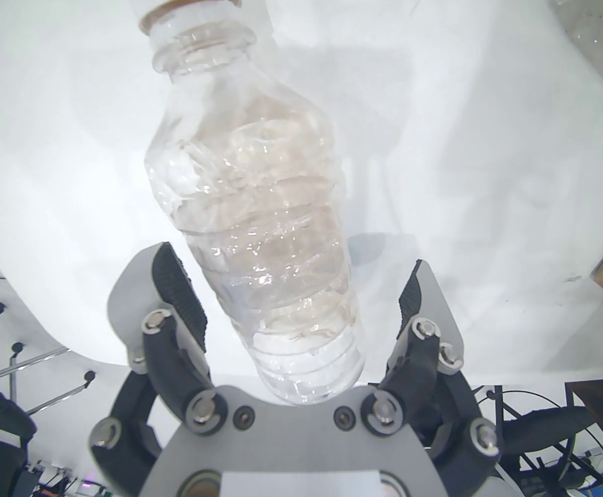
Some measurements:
Input: How far is the spot at pixel (372,67) from me, looking through this camera, in cm? Return JSON.
Output: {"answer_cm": 9.4}
Input: From the camera's point of view, is the spot at pixel (418,388) or the spot at pixel (527,76) farther away? Return JSON.
Output: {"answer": "spot at pixel (527,76)"}
Input: Tell which is farther away: the spot at pixel (79,388) or the spot at pixel (119,80). Return JSON.
Output: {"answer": "spot at pixel (79,388)"}
Input: Give the depth of the spot at pixel (514,350) relative to the camera. Measure in cm. Return JSON.
Output: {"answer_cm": 20.3}
